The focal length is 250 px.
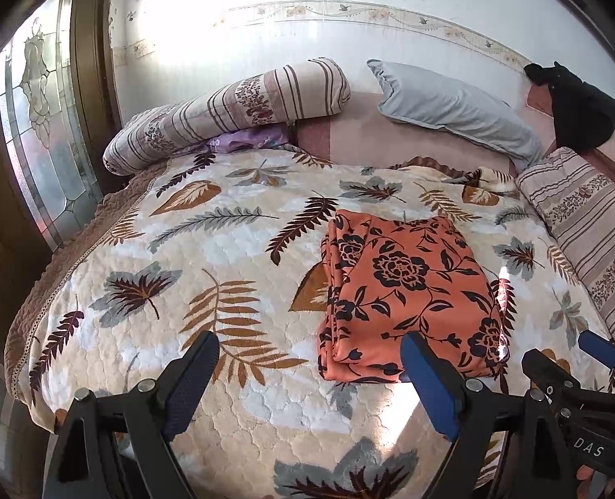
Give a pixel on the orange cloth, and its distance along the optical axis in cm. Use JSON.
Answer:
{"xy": [406, 299], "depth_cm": 26.8}

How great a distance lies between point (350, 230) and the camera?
35.7 centimetres

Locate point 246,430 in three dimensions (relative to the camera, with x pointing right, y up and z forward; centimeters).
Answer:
(-6.0, -17.4, 19.1)

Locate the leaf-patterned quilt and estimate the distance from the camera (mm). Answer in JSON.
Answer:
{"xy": [178, 270], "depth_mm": 347}

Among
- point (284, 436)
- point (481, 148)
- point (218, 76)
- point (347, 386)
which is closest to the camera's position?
point (284, 436)

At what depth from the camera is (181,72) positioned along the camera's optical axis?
757mm

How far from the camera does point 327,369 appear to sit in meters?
0.226

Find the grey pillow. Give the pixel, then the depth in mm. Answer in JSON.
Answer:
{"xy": [452, 107], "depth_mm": 506}

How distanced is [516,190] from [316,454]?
89.8 cm

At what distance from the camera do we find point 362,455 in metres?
0.175

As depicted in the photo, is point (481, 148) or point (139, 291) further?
point (481, 148)

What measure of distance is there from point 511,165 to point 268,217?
2.660ft

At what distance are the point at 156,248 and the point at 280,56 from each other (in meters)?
0.819

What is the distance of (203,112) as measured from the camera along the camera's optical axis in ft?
1.653

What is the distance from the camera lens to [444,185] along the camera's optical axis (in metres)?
0.581

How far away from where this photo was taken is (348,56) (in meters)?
0.713

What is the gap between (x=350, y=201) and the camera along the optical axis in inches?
19.83

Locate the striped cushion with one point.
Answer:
[587,230]

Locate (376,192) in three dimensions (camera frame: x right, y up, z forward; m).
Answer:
(0.157, 0.131, 0.550)

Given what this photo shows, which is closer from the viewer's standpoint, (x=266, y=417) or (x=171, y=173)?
(x=266, y=417)

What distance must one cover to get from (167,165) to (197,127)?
0.578ft
